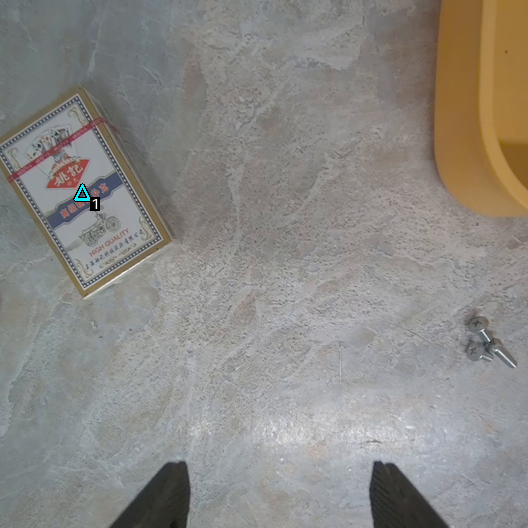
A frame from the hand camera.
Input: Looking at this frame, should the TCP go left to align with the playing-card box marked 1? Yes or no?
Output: yes
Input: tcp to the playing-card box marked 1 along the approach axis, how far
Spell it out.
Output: four inches
